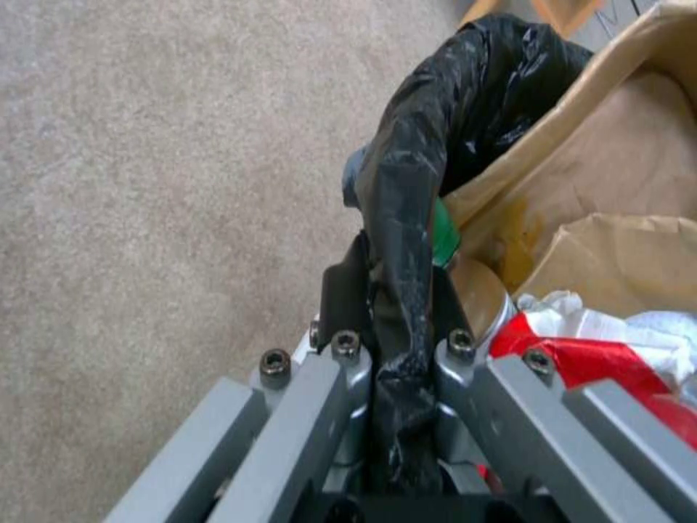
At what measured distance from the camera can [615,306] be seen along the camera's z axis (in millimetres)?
149

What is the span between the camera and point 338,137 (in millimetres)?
552

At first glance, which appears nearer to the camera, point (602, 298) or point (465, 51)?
point (465, 51)

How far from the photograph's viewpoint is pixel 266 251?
0.448m

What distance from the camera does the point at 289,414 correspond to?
0.238ft

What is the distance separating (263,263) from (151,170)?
14.9 cm

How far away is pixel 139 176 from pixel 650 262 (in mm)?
442

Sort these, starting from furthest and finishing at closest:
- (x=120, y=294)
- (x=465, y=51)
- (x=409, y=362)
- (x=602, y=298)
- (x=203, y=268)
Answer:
(x=203, y=268) → (x=120, y=294) → (x=602, y=298) → (x=465, y=51) → (x=409, y=362)

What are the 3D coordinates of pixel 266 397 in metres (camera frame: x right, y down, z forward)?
(-0.020, 0.026, 0.089)

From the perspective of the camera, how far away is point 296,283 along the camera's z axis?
45.8 cm

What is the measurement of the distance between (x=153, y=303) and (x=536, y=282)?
36.0 centimetres

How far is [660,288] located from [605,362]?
0.055 metres

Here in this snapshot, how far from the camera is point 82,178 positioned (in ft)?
1.202

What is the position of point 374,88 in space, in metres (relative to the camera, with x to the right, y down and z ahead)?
(0.047, -0.227, 0.622)

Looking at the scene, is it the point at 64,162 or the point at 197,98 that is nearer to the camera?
the point at 64,162

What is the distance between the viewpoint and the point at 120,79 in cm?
41.0

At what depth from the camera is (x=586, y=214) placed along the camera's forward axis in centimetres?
15.8

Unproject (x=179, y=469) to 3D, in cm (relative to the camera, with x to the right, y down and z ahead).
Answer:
(-3.1, 2.9, 6.5)

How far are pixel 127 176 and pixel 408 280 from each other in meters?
0.400

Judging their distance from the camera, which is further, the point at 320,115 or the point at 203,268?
the point at 320,115

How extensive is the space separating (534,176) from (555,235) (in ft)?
0.080

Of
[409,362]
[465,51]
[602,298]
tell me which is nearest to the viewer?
[409,362]

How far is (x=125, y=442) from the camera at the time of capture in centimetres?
33.3
